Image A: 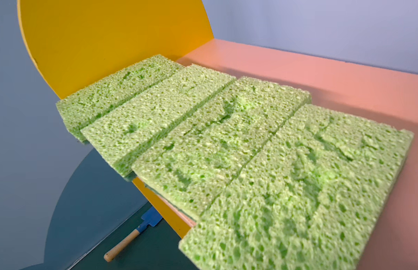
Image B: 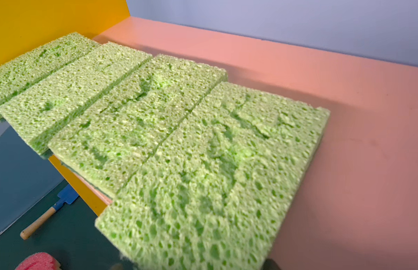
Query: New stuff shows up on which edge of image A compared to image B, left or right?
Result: left
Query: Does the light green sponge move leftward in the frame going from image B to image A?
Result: no
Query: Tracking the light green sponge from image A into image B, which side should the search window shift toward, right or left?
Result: left
